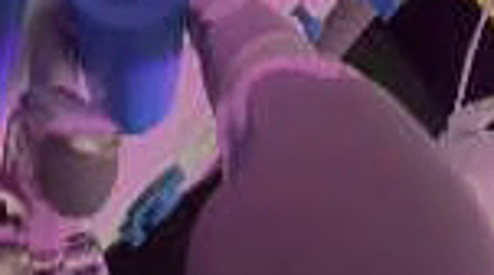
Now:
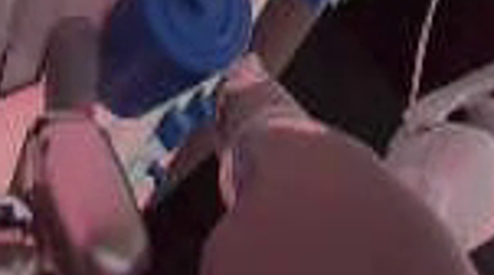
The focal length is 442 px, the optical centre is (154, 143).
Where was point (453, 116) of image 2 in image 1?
[491, 125]
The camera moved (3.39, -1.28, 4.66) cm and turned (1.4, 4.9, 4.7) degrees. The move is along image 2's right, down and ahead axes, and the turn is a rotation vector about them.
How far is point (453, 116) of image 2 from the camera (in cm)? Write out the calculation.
In image 1: (491, 125)
Lens distortion: too large to triangulate
Depth ≈ 32.1 cm
